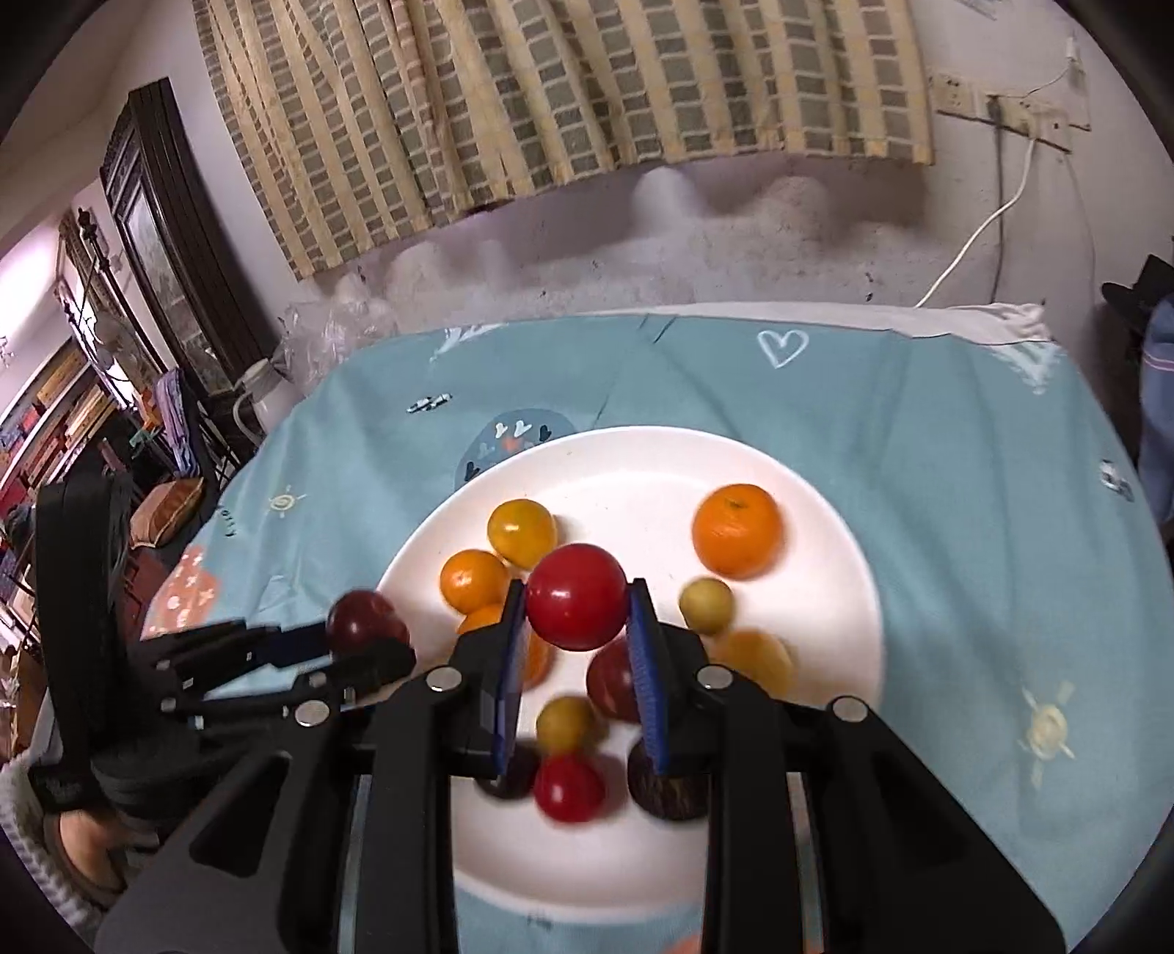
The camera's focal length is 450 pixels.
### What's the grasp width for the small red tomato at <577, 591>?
2.6 centimetres

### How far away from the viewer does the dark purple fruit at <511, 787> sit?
15.3 centimetres

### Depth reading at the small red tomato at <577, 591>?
11.0 centimetres

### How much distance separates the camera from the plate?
26.7 centimetres

